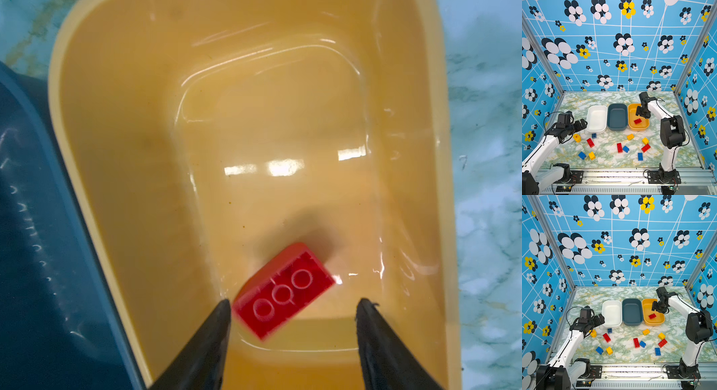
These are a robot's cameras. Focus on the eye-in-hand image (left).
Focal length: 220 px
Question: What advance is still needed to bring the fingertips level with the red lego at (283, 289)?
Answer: approx. 0.035 m

